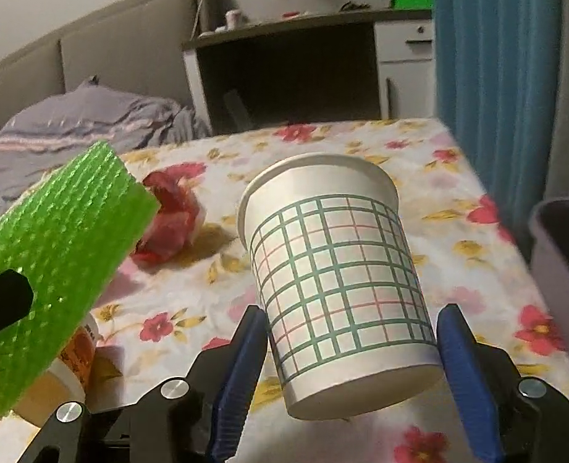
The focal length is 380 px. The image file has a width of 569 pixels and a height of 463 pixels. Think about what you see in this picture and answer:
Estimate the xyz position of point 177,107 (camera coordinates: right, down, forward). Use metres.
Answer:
(-0.485, -0.529, 1.569)

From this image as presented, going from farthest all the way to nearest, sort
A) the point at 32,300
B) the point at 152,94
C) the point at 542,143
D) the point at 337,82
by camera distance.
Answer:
the point at 152,94
the point at 337,82
the point at 542,143
the point at 32,300

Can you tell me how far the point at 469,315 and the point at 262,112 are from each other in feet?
5.282

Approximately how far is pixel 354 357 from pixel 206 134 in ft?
4.810

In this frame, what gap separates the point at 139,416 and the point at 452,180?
15.52 inches

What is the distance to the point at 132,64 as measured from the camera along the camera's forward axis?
161.7cm

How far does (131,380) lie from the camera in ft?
0.798

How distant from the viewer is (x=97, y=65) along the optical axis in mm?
1667

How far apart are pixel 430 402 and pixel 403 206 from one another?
215mm

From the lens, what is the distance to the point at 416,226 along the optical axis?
331 millimetres

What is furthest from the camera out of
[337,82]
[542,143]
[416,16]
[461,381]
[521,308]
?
[337,82]

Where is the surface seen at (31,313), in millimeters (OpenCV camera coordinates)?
(-98, 30, 120)

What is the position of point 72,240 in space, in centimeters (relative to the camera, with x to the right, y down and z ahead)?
(-8.0, 0.4, 12.7)

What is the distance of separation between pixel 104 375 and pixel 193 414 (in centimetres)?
21.9

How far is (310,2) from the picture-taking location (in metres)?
1.629

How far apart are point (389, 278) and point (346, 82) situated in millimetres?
1467

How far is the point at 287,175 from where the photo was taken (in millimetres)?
131

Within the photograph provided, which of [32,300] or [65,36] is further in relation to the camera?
[65,36]

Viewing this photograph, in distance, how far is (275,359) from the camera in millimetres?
115

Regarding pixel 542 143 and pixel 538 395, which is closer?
pixel 538 395

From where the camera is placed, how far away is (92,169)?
132mm

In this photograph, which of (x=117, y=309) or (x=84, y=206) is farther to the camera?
(x=117, y=309)

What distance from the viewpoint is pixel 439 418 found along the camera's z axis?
17.8cm
